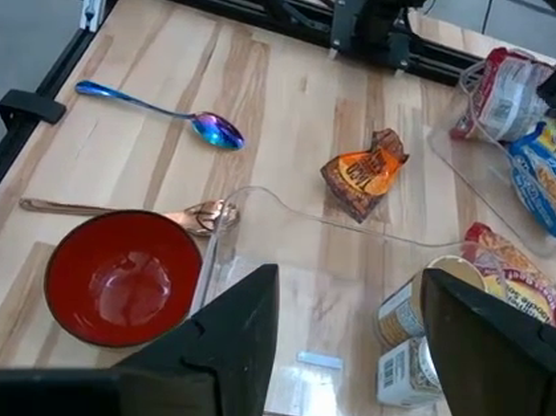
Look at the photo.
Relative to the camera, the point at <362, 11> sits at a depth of 0.608 meters.
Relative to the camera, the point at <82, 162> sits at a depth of 0.464 meters.
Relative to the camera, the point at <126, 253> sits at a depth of 0.377 meters.
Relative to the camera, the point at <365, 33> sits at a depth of 0.625 meters.
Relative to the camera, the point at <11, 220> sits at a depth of 0.416 meters.
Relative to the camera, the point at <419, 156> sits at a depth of 0.575 meters.
